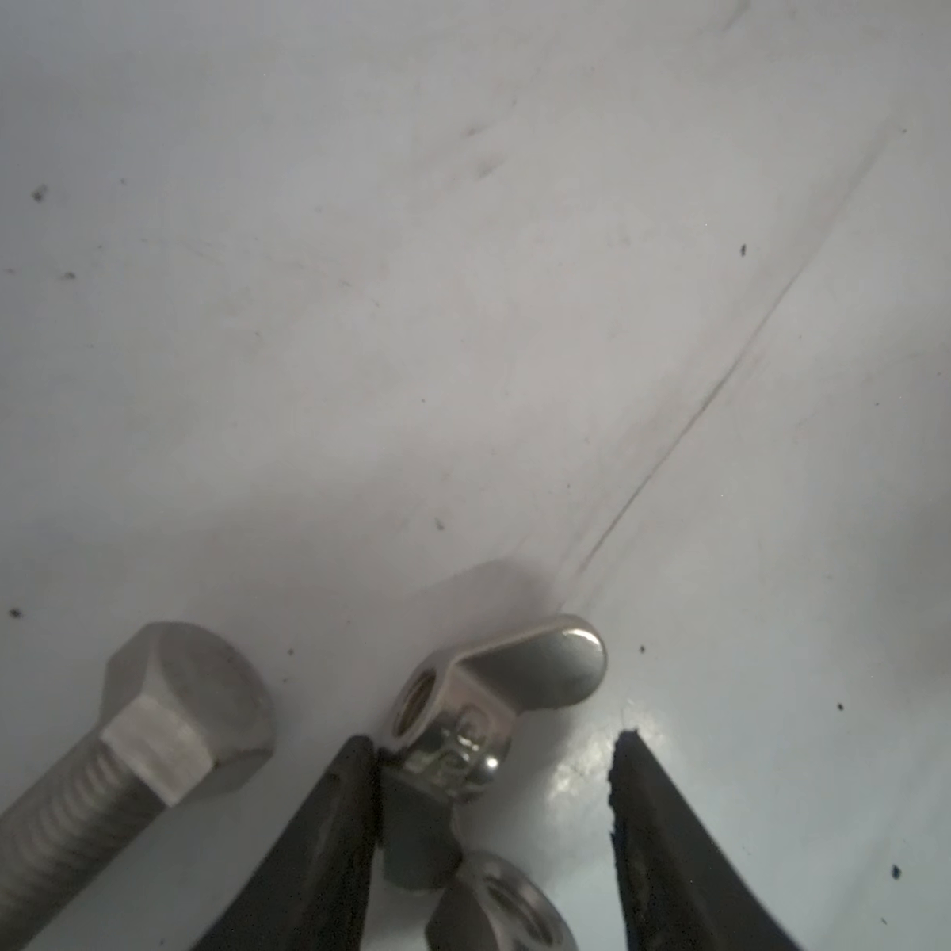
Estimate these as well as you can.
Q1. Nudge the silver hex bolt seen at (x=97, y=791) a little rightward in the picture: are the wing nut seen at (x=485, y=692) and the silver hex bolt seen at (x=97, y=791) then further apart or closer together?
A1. closer together

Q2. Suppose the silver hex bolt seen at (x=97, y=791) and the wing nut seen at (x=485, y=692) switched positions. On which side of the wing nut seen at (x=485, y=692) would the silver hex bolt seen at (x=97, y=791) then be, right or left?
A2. right

